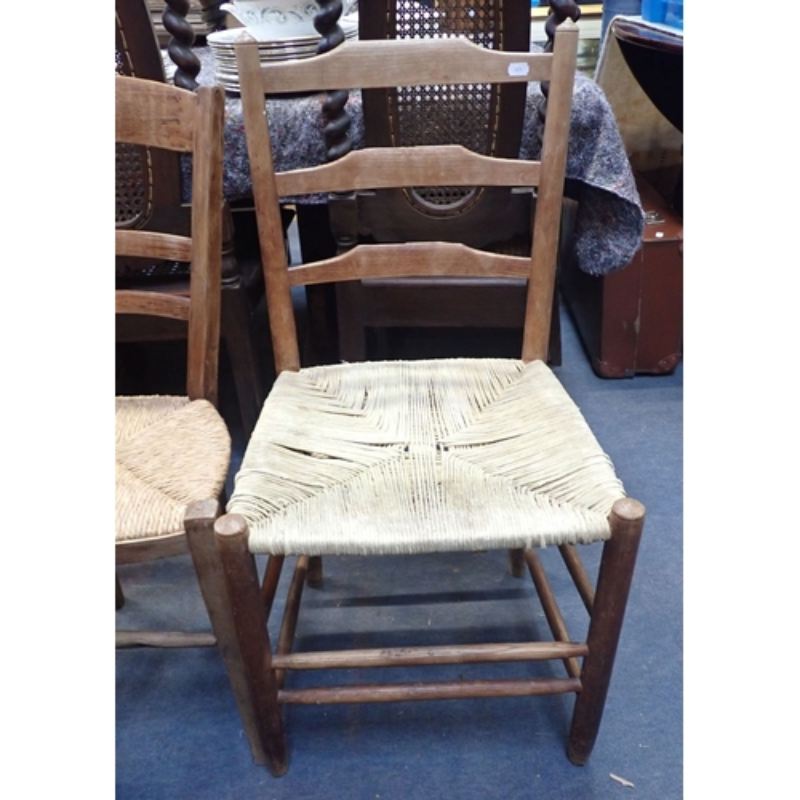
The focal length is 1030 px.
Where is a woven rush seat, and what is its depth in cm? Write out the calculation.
Location: (423, 461)
Edges: (244, 464), (605, 458)
Size in the image = sqrt((605 - 244)**2 + (464 - 458)**2) = 361 px
Physical size ~ 41.5 cm
Depth = focal length * physical size / size in the image = 1030 * 41.5 / 361 = 118.4 cm
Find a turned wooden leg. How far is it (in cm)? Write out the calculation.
Location: (607, 626)
Edges: (578, 764), (632, 501)
Size in the image = sqrt((632 - 578)**2 + (764 - 501)**2) = 268 px
Physical size ~ 29.6 cm
Depth = focal length * physical size / size in the image = 1030 * 29.6 / 268 = 113.8 cm
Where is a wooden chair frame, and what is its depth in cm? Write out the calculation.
Location: (413, 258)
Edges: (407, 40), (420, 693)
Size in the image = sqrt((420 - 407)**2 + (693 - 40)**2) = 653 px
Physical size ~ 79.3 cm
Depth = focal length * physical size / size in the image = 1030 * 79.3 / 653 = 125.1 cm
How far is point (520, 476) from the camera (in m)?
1.15
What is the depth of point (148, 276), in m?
1.68
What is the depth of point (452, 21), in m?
1.50
